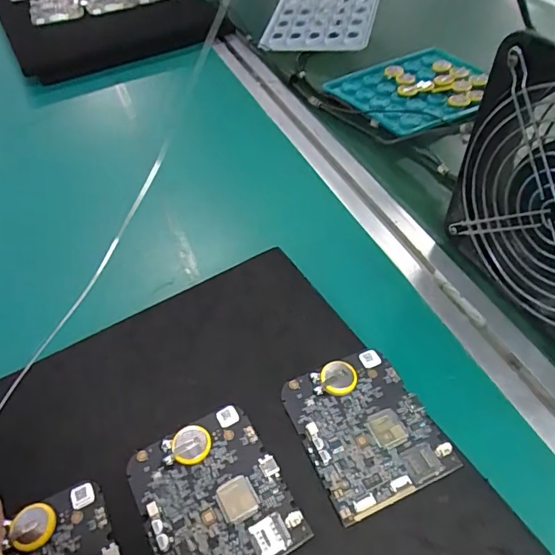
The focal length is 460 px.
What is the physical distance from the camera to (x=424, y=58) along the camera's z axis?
0.519 m

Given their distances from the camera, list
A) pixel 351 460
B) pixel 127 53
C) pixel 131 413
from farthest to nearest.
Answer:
pixel 127 53 → pixel 131 413 → pixel 351 460

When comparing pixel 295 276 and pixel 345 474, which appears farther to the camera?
pixel 295 276

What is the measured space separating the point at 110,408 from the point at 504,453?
0.228m

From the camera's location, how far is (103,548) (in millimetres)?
212

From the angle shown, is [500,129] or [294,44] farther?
[294,44]

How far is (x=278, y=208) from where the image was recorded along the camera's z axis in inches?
25.64

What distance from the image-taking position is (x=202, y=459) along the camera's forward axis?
0.236m

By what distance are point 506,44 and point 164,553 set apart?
30.2cm

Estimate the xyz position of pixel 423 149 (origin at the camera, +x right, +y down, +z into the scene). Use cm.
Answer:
(13.2, -11.5, 41.7)

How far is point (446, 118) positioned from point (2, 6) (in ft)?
2.254

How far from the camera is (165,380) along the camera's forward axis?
0.902 feet

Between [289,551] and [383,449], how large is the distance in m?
0.066

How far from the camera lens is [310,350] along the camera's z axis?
27.4 cm

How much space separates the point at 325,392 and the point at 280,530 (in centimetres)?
7.4

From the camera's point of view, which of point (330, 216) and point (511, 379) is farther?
point (330, 216)

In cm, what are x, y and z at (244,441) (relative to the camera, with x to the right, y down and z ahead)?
(-1.7, 8.6, 24.2)

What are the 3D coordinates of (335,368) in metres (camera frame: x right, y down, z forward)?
(0.033, 0.052, 0.264)

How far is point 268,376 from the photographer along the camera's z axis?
267 millimetres

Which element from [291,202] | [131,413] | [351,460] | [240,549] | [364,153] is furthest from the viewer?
[291,202]

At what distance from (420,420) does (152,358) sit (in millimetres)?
161

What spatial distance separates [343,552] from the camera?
0.207 m

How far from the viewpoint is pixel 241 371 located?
0.272m
